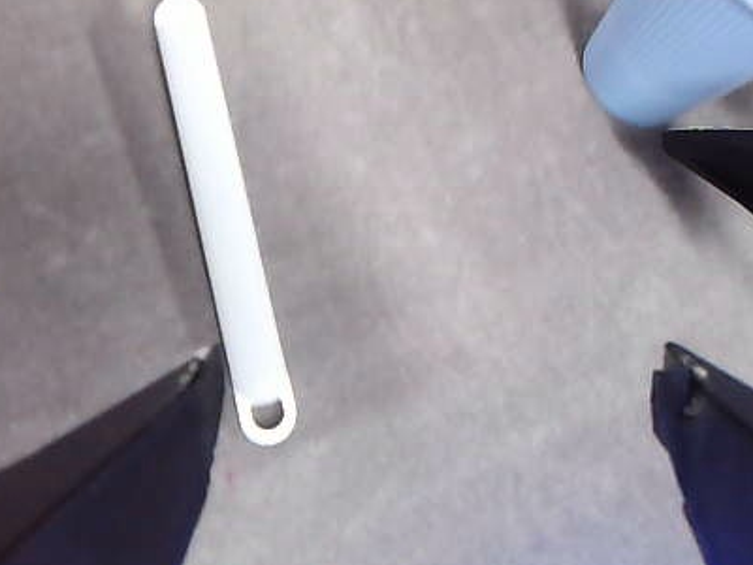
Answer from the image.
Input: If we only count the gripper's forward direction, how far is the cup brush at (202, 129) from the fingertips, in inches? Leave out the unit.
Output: 7.3
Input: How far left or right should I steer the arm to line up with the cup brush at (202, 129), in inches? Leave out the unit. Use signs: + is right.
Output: -3.4
